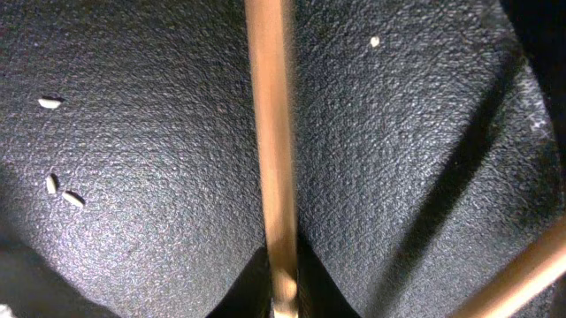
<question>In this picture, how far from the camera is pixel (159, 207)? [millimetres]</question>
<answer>~95 millimetres</answer>
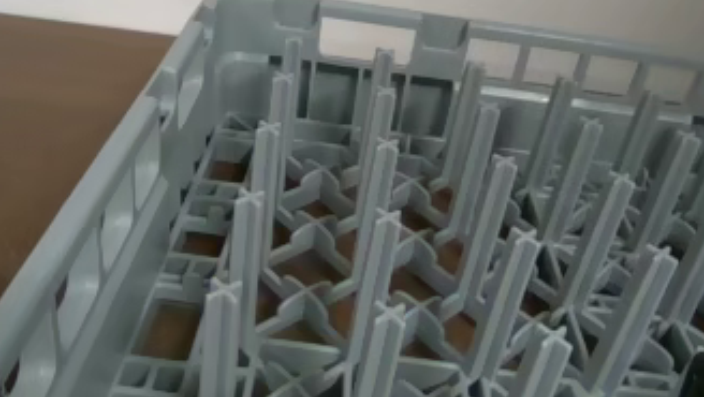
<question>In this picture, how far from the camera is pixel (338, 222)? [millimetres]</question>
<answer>~387 millimetres</answer>
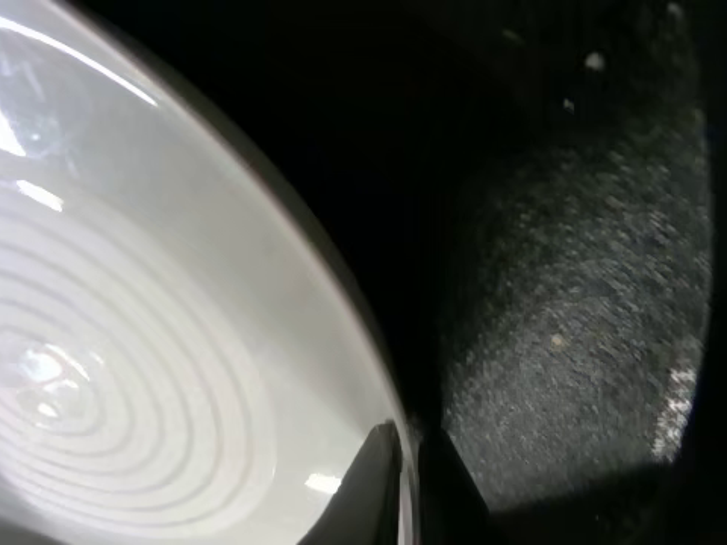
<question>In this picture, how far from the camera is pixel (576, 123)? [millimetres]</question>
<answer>~64 millimetres</answer>
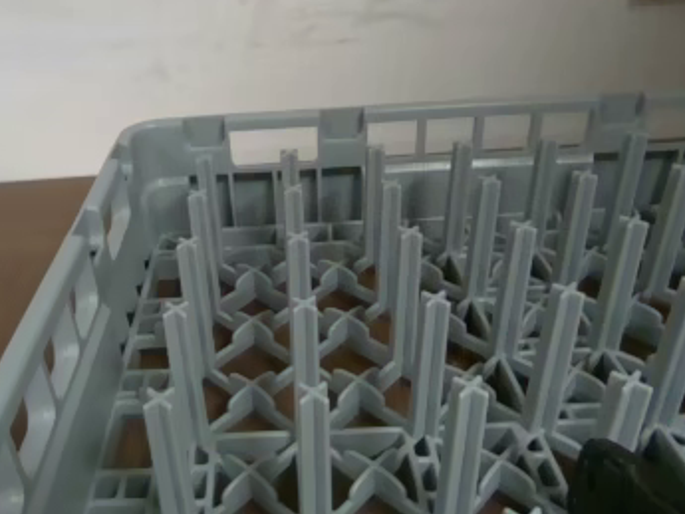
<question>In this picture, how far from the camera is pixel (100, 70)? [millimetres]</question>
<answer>~557 millimetres</answer>
